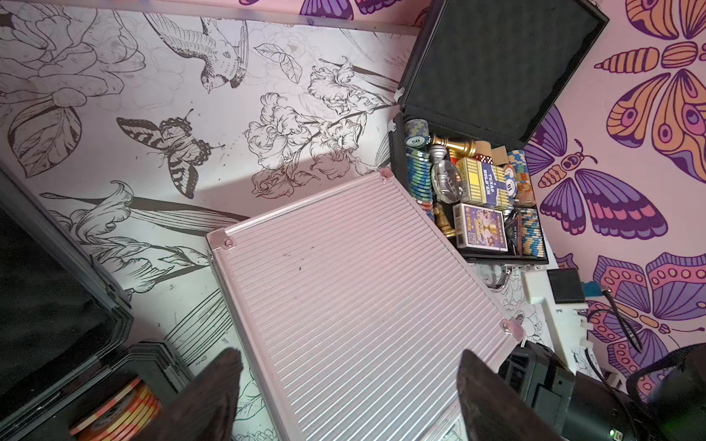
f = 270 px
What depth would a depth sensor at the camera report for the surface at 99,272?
179 mm
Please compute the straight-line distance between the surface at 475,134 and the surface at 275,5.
363 mm
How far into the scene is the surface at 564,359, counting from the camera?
251 mm
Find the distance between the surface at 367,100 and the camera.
410 mm
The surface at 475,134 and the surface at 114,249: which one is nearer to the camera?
The surface at 114,249
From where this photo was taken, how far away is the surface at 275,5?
379 mm
